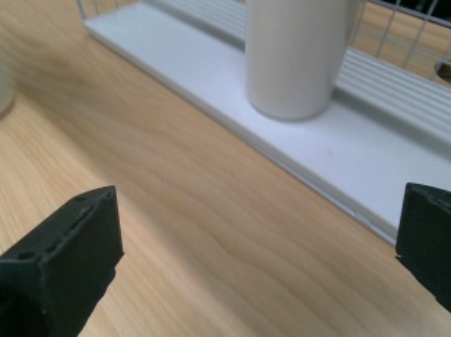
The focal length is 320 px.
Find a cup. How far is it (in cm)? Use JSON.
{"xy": [298, 35], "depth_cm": 18.1}
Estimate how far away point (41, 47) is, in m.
0.323
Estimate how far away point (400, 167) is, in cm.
20.5
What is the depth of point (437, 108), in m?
0.244
